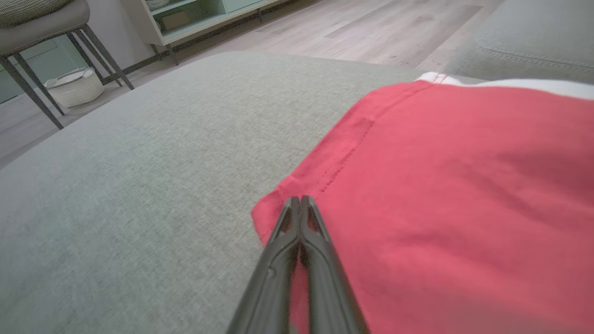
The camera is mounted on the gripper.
Q: I'd like the distance from the camera to the spot at (416, 41). A rough figure will do.
A: around 1.23m
Q: From the viewpoint of this shot, is the spot at (215, 291) under 0.08m away? Answer yes or no.
A: no
Q: Less than 2m between the lens and the spot at (306, 50)? Answer yes or no.
A: yes
Q: nearer the camera? the spot at (535, 44) or the spot at (209, 178)
A: the spot at (209, 178)
Q: From where this photo was taken, how far away is the spot at (60, 198)? A rough figure will do.
A: around 0.19m
Q: How far off is the spot at (181, 107) from whoever took this picture? A rough figure will do.
A: around 0.26m
Q: Using depth, how far is the spot at (60, 198) from the spot at (209, 178)? A rough figure will do.
A: around 0.15m
